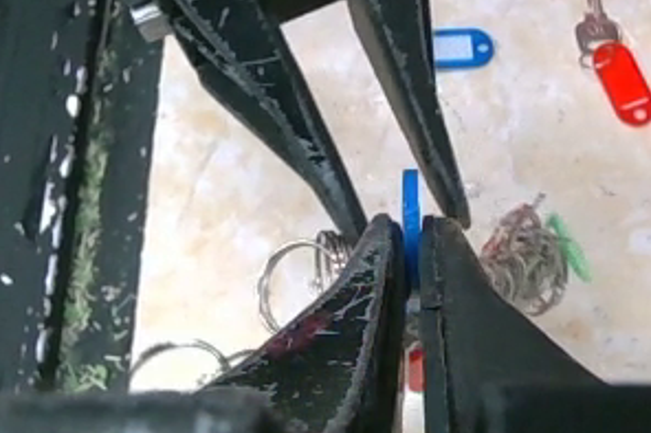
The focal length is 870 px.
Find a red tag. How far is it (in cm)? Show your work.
Pixel: (612, 60)
Edges: (604, 44), (646, 124)
Apparent size = √((646 − 604)² + (124 − 44)²) = 90 px
True size ≈ 4.8 cm
Depth = focal length × true size / apparent size = 870 × 4.8 / 90 = 46.4 cm
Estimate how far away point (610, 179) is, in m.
0.431
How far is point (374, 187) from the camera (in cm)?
43.1
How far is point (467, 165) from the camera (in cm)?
43.6
